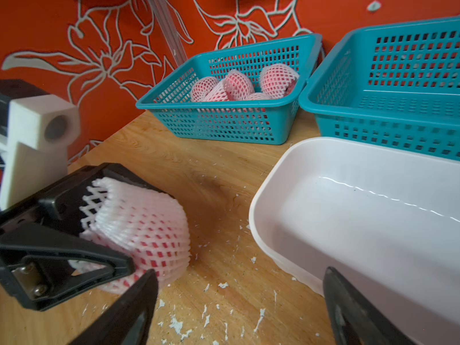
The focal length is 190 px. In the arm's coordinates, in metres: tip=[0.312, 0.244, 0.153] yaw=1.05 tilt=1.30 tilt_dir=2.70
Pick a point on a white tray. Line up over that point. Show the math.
White tray: at (413, 220)
Where the gripper would land: (277, 336)
Gap right in the image ≈ 0.165 m
Gap up in the image ≈ 0.090 m
Image right, in the arm's axes = (cos(yaw), sin(yaw)) = (cos(1.05), sin(1.05)) = (0.498, 0.867)
Image up, in the arm's axes = (-sin(yaw), cos(yaw)) = (-0.867, 0.498)
Move = gap right × image right + gap up × image up = 0.165 × (0.498, 0.867) + 0.090 × (-0.867, 0.498) = (0.004, 0.188) m
Target = tip + move = (0.312, 0.244) + (0.004, 0.188) = (0.316, 0.432) m
Distance to move = √(0.004² + 0.188²) = 0.188 m
Lined up before the move (within 0.02 m)? 0.188 ≥ 0.02, so no
